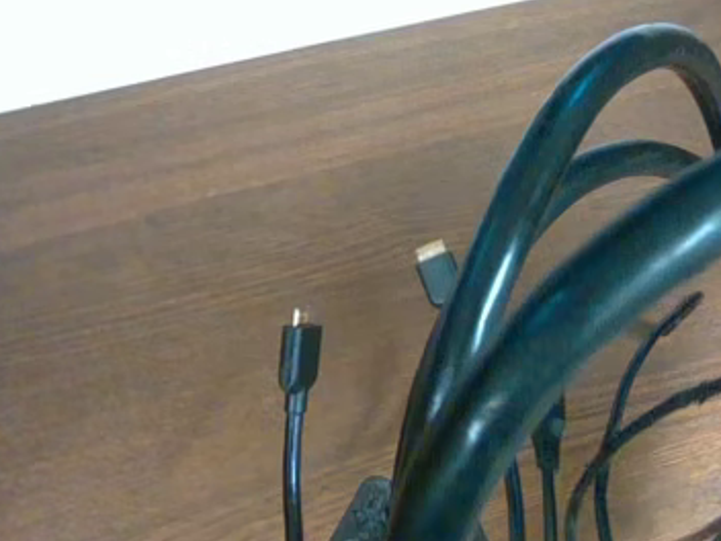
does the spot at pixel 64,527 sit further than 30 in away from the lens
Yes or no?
No
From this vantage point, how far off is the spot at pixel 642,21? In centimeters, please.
Its depth is about 61.4 cm.
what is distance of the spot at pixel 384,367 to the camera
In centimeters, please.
Maybe 45.9 cm.
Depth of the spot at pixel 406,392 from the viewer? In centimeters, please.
Somewhere near 44.7 cm.
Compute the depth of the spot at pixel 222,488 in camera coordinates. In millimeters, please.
It's about 428 mm away.
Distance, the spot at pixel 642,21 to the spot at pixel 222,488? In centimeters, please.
Looks like 55.0 cm.
